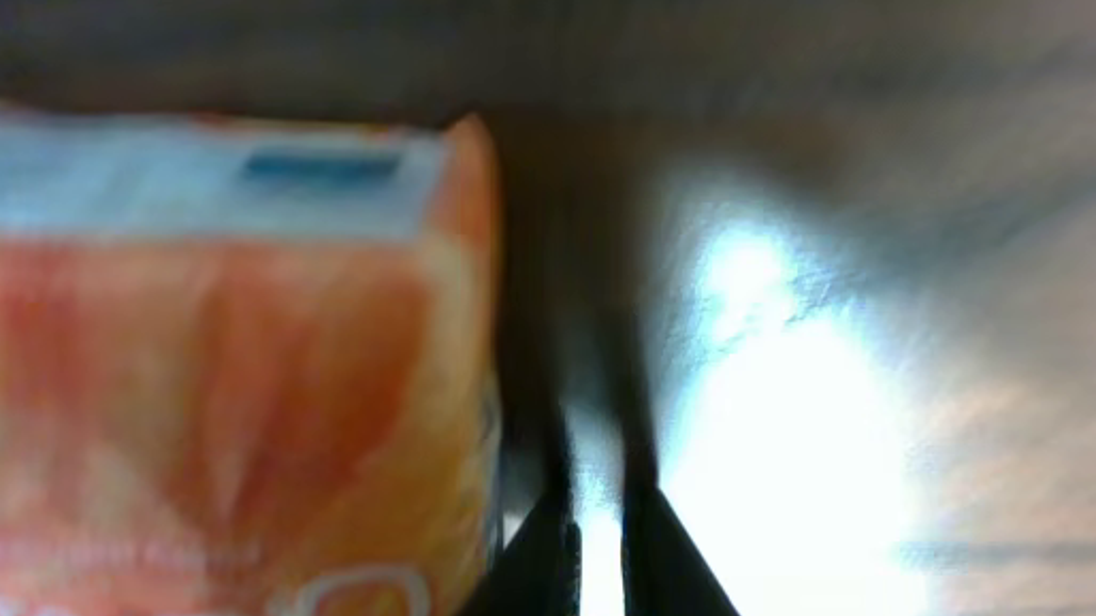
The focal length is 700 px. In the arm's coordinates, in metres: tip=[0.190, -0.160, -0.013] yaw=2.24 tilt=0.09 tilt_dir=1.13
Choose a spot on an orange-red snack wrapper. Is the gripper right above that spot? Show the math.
Orange-red snack wrapper: pixel (201, 284)
Spot straight below the gripper: (591, 520)
Gap right in the picture ≈ -0.036 m
Gap up in the picture ≈ 0.044 m
Picture right, in the arm's axes = (cos(yaw), sin(yaw)) = (cos(2.24), sin(2.24)) = (-0.620, 0.784)
Picture up, in the arm's axes = (-sin(yaw), cos(yaw)) = (-0.784, -0.620)
Move = gap right · picture right + gap up · picture up = -0.036 · (-0.620, 0.784) + 0.044 · (-0.784, -0.620) = (-0.012, -0.056) m
Target = tip + move = (0.190, -0.160) + (-0.012, -0.056) = (0.178, -0.216) m
Distance to move = √((-0.012)² + (-0.056)²) = 0.057 m
Lined up (within 0.02 m)? 0.057 ≥ 0.02, so no
